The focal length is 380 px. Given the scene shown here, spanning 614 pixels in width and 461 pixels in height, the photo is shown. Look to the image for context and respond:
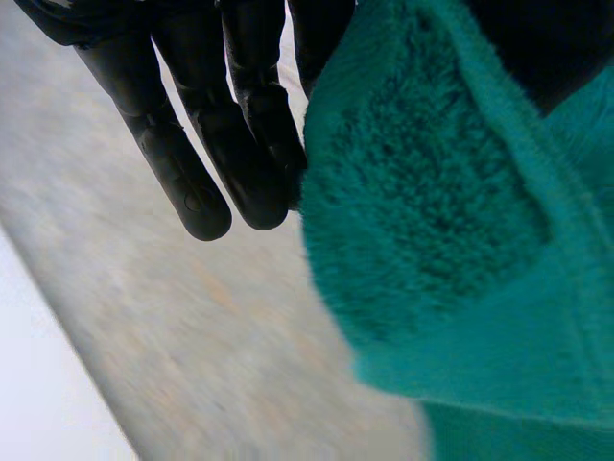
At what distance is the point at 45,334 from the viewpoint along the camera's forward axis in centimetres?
58.8

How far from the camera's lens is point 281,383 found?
0.514m

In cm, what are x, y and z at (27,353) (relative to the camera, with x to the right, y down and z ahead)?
(-43.3, 18.5, 57.5)

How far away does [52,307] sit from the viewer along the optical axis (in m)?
0.605

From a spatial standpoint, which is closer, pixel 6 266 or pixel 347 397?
pixel 347 397

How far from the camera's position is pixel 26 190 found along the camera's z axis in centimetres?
69.0

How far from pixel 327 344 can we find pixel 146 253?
12.88 inches

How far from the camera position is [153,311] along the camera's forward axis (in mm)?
576

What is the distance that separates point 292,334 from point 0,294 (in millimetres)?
487

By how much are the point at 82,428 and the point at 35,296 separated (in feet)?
0.760

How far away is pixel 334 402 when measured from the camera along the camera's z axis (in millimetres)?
496

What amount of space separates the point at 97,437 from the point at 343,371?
0.361 m

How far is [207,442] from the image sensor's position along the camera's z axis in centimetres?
50.4

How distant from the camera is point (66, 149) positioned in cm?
70.8

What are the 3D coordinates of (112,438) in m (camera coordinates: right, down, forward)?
(-0.274, 0.288, 0.524)

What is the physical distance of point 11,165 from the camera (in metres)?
0.714

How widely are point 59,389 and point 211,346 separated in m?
0.240

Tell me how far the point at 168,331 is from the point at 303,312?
0.678 feet

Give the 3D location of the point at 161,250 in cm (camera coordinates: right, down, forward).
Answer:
(-23.7, 2.7, 60.9)

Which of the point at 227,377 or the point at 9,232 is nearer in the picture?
the point at 227,377
